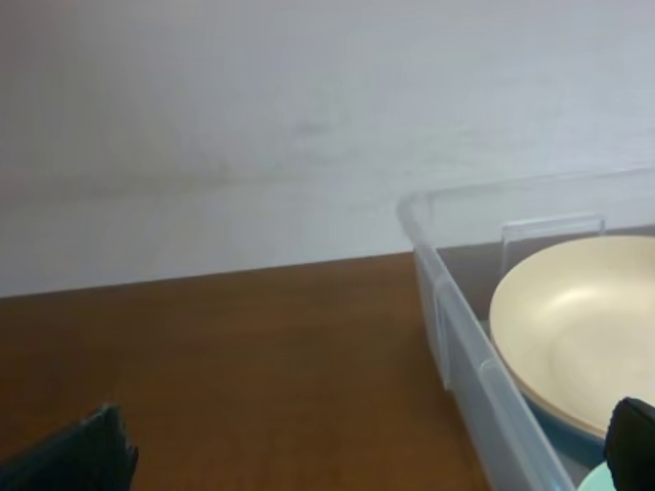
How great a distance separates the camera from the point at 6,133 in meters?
0.607

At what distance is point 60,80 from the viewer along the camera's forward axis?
582 millimetres

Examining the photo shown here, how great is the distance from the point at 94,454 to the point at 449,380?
0.343 metres

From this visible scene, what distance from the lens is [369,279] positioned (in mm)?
593

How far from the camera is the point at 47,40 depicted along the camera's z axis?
1.857 ft

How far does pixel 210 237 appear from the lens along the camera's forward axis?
0.649 metres

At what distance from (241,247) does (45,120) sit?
0.856 feet

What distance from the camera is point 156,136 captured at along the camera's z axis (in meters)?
0.602

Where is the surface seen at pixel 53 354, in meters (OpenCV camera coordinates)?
(-0.281, 0.113, 0.539)

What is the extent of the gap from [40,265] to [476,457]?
592 mm

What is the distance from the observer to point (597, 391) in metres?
0.332

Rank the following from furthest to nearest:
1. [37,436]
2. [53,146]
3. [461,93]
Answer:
[53,146], [461,93], [37,436]

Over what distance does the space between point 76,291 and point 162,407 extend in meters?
0.314

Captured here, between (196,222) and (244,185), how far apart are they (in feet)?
0.259

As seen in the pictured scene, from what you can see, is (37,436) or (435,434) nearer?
(435,434)

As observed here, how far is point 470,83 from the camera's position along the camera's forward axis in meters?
0.564

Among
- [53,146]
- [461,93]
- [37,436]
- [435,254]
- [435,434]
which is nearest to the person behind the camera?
[435,254]

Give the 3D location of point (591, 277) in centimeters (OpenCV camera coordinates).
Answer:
(21.3, 2.6, 38.5)

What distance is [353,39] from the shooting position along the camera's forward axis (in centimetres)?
55.2

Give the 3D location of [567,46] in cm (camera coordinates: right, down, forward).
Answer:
(27.2, -22.5, 54.3)

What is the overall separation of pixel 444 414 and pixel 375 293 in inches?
8.07

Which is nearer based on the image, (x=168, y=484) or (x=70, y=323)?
(x=168, y=484)
